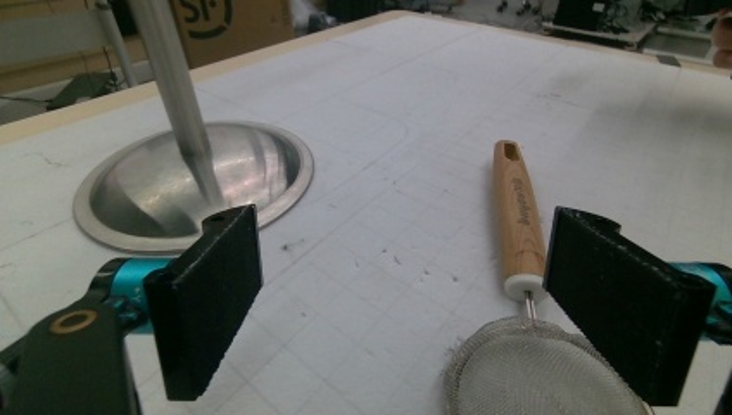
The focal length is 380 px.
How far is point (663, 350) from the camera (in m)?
0.065
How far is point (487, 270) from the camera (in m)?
0.193
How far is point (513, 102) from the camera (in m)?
0.353
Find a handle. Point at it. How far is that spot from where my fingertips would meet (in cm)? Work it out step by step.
Where the fingertips would meet: at (398, 232), depth ~ 11.4 cm
Handle: at (522, 241), depth ~ 18.3 cm
Forward = object depth - fingertip depth = 18.3 - 11.4 = 6.9 cm
Right of the fingertips ~ 6.6 cm
Down from the fingertips ~ 0.9 cm
Straight-line distance = sqrt(forward**2 + right**2 + down**2) = sqrt(6.9**2 + 6.6**2 + 0.9**2) = 9.6 cm
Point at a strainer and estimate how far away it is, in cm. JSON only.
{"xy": [529, 369], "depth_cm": 15.1}
